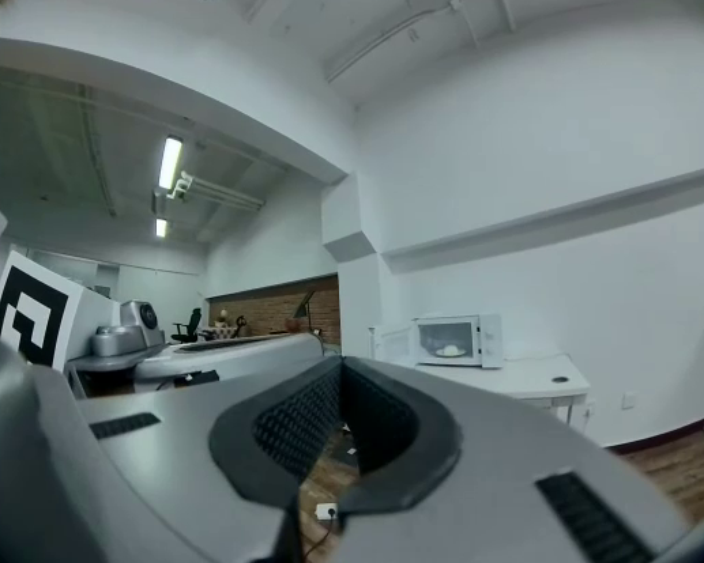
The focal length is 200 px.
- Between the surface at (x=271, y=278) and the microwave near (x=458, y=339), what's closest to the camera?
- The microwave near (x=458, y=339)
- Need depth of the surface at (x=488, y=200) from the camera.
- About 0.99 m
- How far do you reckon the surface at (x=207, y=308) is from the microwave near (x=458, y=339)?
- About 6.06 m
